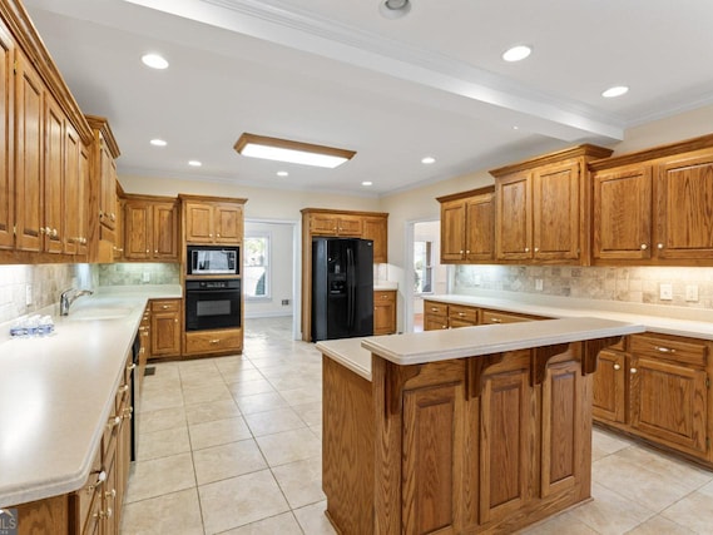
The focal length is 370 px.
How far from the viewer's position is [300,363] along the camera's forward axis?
485 cm

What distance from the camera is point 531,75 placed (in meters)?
2.62

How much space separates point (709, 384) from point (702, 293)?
2.84 ft

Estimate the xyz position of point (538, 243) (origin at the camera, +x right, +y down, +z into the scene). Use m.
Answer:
(1.82, -0.24, 3.80)

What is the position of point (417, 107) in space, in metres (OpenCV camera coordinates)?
(0.52, -1.36, 3.16)

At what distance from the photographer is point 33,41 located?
1.37 m

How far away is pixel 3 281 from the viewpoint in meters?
1.95

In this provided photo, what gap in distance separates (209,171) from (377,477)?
15.6 feet

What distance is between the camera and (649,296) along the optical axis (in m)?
3.33

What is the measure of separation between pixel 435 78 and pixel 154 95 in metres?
2.14

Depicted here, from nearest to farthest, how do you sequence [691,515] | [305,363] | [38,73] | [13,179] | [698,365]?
[13,179] < [38,73] < [691,515] < [698,365] < [305,363]

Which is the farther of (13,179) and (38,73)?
(38,73)

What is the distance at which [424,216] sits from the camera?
589 centimetres

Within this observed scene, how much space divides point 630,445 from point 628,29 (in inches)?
112

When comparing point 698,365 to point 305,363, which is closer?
point 698,365

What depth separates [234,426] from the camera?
9.97ft

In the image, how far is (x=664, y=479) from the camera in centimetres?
246

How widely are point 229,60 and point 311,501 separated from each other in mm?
2765

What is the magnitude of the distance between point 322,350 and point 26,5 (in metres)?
2.13

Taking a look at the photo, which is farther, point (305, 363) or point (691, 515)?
point (305, 363)

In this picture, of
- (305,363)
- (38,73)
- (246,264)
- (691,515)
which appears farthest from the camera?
(246,264)

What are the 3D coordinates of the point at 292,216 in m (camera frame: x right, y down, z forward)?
(-1.09, -0.86, 6.15)

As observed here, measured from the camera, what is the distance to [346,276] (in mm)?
5901
